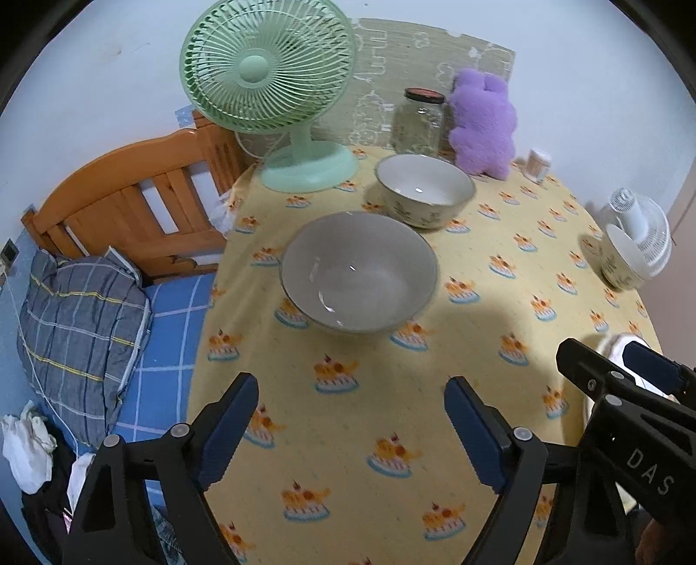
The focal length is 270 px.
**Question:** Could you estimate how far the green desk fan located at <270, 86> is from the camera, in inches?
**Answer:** 8.5 inches.

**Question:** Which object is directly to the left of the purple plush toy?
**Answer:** A glass jar

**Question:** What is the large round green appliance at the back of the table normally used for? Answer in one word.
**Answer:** Cooling

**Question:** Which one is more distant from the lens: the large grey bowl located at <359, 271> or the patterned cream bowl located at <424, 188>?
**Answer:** The patterned cream bowl.

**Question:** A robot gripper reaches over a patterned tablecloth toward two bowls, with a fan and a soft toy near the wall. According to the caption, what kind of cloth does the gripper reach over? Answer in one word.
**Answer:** Tablecloth

